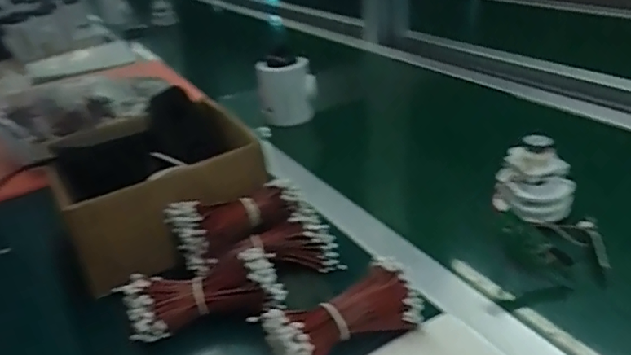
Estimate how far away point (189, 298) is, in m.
0.44
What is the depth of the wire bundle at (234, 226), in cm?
51.7
